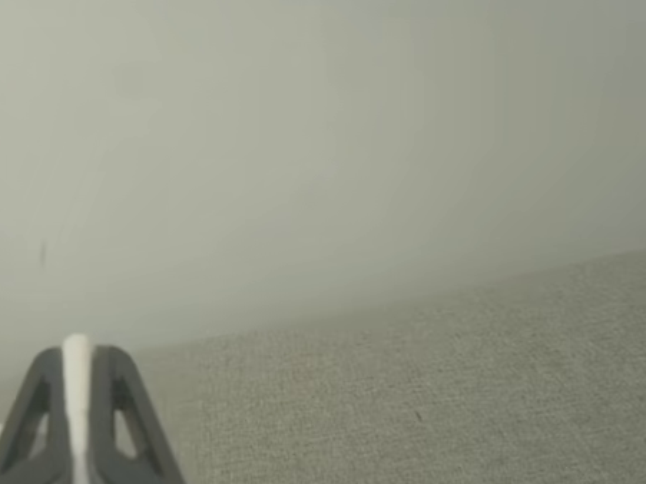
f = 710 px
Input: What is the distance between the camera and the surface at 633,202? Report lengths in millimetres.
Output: 506 mm
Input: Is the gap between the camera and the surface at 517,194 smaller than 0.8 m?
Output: Yes
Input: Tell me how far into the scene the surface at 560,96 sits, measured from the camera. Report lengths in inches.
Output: 18.2 in
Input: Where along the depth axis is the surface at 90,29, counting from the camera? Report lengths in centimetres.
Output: 38.8 cm
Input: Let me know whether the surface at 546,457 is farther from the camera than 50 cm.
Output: No
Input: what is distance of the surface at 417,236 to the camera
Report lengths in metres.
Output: 0.488 m
